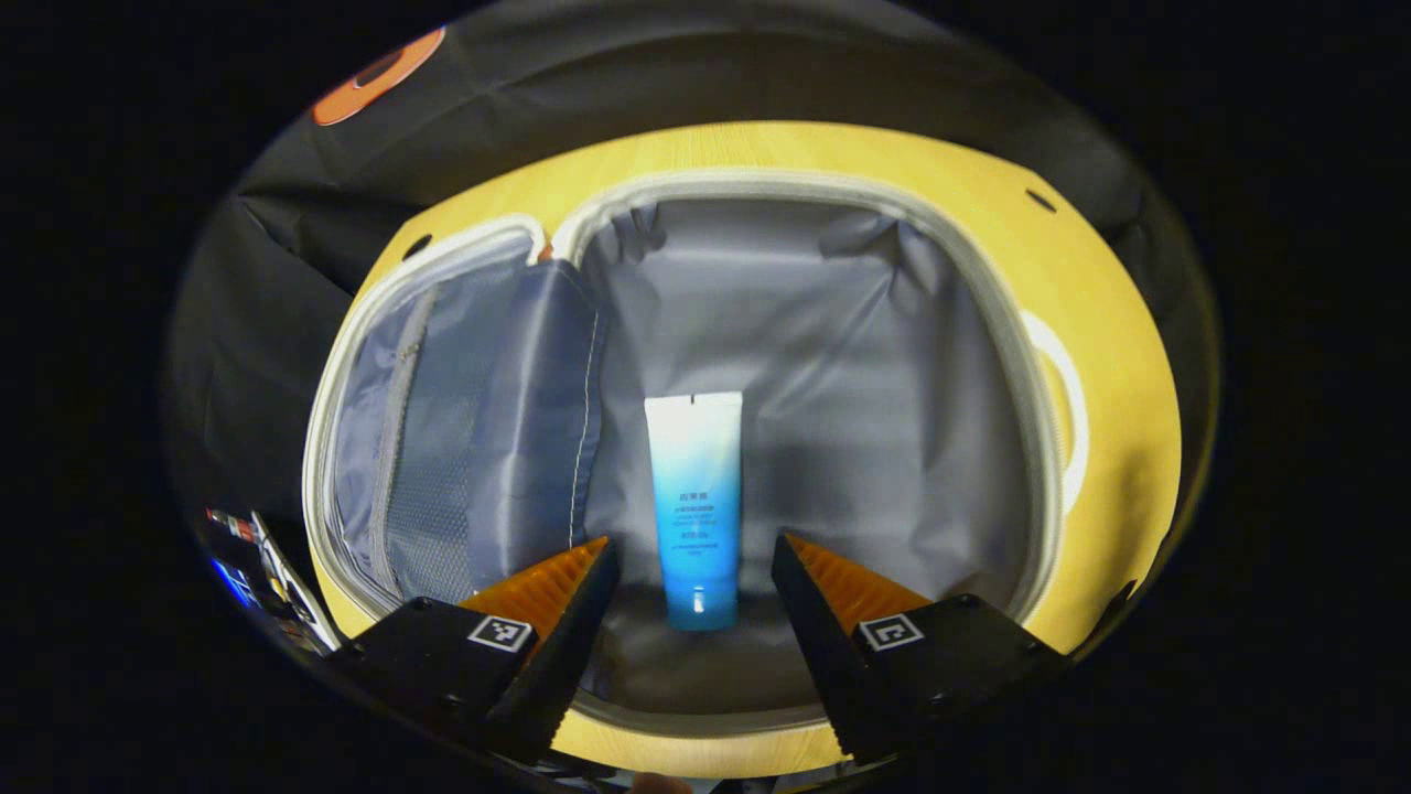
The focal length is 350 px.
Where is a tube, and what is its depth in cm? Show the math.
Position in the image: (698, 547)
Edges: (656, 514), (740, 510)
Span in pixels = √((740 − 656)² + (514 − 510)²) = 84 px
Real span ≈ 3.1 cm
Depth = focal length × real span ÷ span in pixels = 350 × 3.1 ÷ 84 = 12.9 cm
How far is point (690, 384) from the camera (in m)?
0.174
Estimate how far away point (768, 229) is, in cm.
18.0
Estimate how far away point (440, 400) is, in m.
0.146
